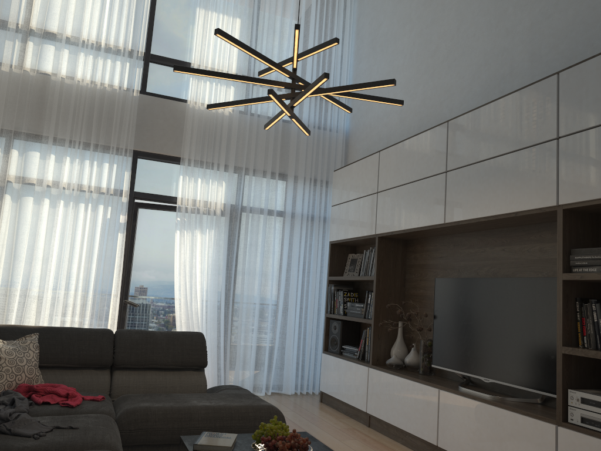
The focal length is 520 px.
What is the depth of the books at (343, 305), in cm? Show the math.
Edge pixels: (346, 290), (346, 315)
Real size ≈ 25.7 cm
Apparent size = 315 − 290 = 25 px
Distance = focal length × real size ÷ apparent size = 520 × 25.7 ÷ 25 = 534.6 cm
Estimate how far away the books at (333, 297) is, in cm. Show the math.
Edge pixels: (333, 284), (333, 313)
Real size ≈ 31.3 cm
Apparent size = 313 − 284 = 29 px
Distance = focal length × real size ÷ apparent size = 520 × 31.3 ÷ 29 = 561.2 cm
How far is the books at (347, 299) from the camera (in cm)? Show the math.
Edge pixels: (346, 290), (346, 315)
Real size ≈ 25.3 cm
Apparent size = 315 − 290 = 25 px
Distance = focal length × real size ÷ apparent size = 520 × 25.3 ÷ 25 = 526.2 cm
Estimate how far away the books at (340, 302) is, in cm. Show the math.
Edge pixels: (342, 289), (338, 314)
Real size ≈ 26.6 cm
Apparent size = √((342 − 338)² + (314 − 289)²) = 25 px
Distance = focal length × real size ÷ apparent size = 520 × 26.6 ÷ 25 = 553.3 cm
